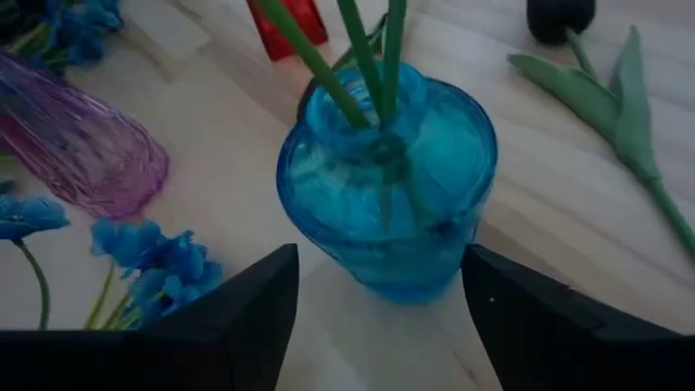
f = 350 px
Input: If someone pokes the right side of the ribbed pink vase from the camera's perspective, does it slide closer or farther with respect to the leaf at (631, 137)?
Output: farther
Input: Which way should a virtual pan shift the view, right or left, so that the ribbed pink vase drifts toward the edge?
Output: right
